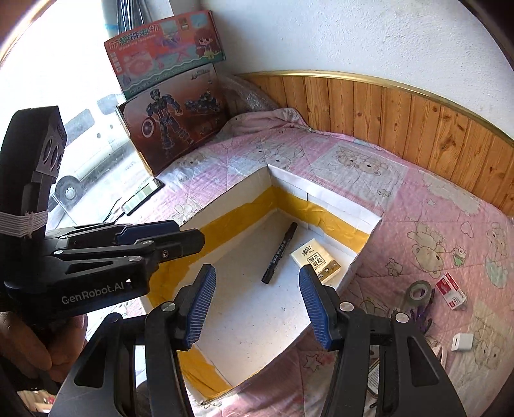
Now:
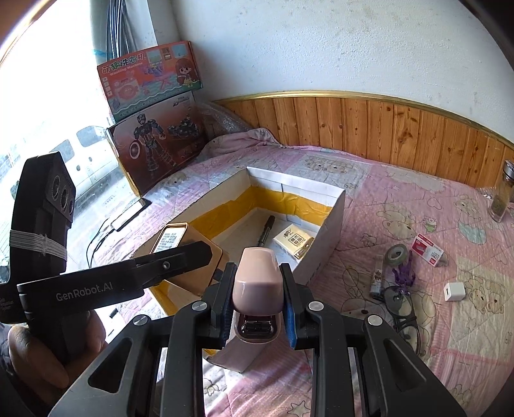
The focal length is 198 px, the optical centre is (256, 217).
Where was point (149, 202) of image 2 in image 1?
[163, 184]
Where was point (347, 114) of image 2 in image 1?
[388, 106]
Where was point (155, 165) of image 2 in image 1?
[170, 142]
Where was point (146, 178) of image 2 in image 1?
[160, 157]
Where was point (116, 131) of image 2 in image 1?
[126, 109]
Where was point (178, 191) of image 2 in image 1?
[193, 175]
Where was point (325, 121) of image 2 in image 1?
[362, 110]
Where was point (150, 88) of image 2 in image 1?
[165, 61]
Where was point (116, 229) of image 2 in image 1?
[126, 213]
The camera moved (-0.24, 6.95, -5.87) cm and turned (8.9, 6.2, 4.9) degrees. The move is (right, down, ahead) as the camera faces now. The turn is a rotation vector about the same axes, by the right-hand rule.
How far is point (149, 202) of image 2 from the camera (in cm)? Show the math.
Same point in image 1: (163, 184)
Lens distortion: too large to triangulate
Depth ≈ 66.6 cm
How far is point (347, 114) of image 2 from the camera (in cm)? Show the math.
Same point in image 1: (388, 106)
Lens distortion: too large to triangulate
Depth ≈ 54.9 cm
